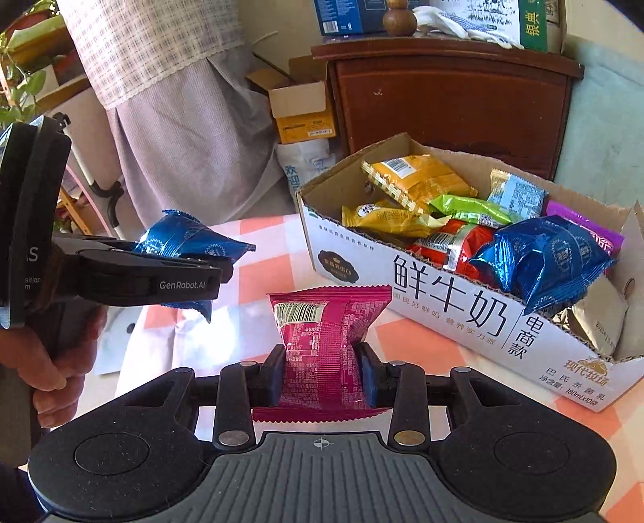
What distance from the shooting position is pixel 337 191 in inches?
10.09

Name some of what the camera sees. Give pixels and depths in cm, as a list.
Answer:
- pink snack packet (322, 342): 11.8 cm
- open cardboard milk box (443, 298): 18.3 cm

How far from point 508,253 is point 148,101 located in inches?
24.56

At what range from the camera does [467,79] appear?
366 mm

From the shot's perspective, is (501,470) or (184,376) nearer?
(501,470)

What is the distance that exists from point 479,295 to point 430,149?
0.226 m

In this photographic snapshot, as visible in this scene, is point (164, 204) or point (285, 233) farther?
point (164, 204)

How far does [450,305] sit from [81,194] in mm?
801

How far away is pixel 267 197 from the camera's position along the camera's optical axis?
0.726 m

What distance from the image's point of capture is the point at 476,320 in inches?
6.82

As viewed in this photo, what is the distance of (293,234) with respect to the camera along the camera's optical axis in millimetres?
326

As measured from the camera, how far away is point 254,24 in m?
0.607

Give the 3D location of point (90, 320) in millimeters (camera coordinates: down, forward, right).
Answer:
(24, 136, -136)

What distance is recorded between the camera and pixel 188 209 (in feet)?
1.983

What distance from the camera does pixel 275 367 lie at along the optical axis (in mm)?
98

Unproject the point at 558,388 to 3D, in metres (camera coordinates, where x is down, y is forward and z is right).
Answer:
(0.076, 0.150, 0.163)

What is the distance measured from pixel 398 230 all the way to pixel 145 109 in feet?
1.813

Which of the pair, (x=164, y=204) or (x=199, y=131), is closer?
(x=199, y=131)
